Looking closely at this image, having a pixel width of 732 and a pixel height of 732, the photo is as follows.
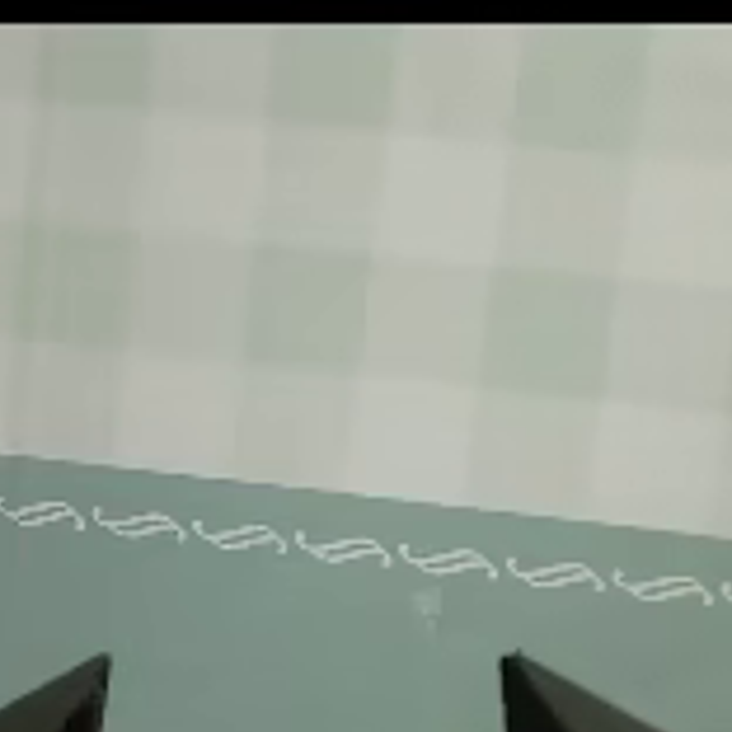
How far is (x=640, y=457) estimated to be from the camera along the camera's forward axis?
14.02 inches

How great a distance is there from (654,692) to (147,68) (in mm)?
266

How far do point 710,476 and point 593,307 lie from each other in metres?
0.067

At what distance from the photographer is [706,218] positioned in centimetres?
35.7

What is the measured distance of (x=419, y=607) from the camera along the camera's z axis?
35.6cm

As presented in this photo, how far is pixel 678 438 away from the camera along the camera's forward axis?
0.356m

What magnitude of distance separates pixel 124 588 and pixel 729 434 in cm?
20.7

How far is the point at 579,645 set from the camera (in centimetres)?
35.5

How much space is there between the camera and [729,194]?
357 millimetres

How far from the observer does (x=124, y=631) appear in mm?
358

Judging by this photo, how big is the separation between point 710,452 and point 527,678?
196 millimetres

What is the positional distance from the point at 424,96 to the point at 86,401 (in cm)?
15.0

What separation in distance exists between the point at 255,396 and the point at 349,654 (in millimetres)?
93

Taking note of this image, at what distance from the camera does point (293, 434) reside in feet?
1.180

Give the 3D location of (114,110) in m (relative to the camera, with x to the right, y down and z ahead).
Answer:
(-0.084, -0.085, 0.364)

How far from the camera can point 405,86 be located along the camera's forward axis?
0.362m

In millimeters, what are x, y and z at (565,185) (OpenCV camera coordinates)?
(64, -58, 359)

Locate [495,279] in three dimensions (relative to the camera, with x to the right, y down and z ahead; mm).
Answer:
(42, -28, 359)
